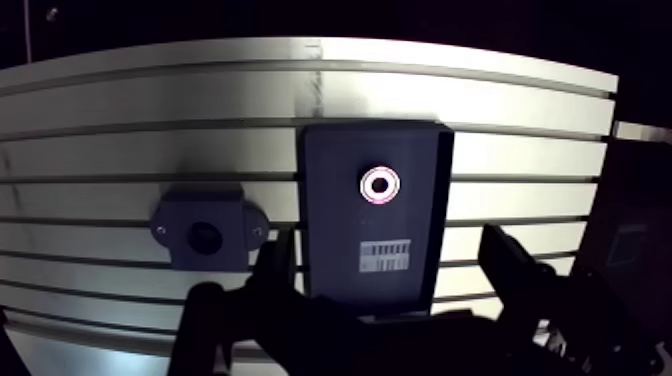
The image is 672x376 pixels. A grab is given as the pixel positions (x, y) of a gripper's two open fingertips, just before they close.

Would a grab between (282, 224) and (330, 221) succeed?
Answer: Yes

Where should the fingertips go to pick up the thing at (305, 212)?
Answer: [[289, 221], [322, 221]]

